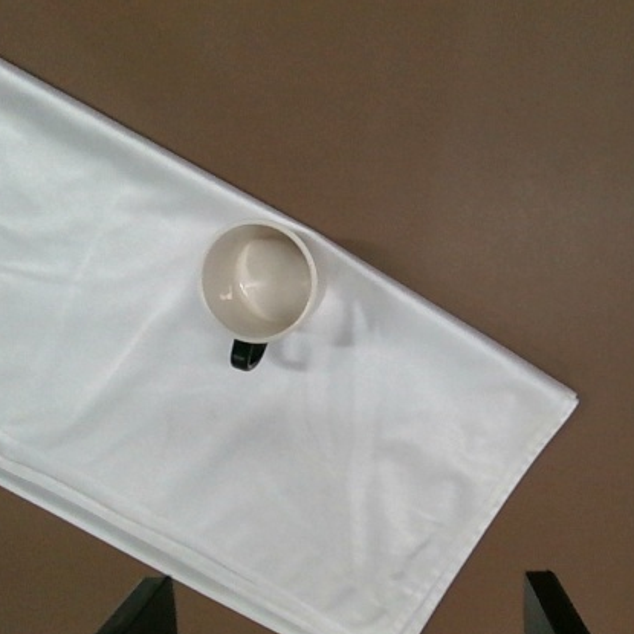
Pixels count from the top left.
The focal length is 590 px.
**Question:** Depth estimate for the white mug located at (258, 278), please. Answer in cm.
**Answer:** 53.5 centimetres.

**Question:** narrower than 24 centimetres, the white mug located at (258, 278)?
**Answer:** Yes.

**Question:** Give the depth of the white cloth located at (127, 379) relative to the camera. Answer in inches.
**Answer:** 21.8 inches.

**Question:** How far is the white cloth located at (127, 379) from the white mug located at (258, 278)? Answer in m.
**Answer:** 0.159 metres.

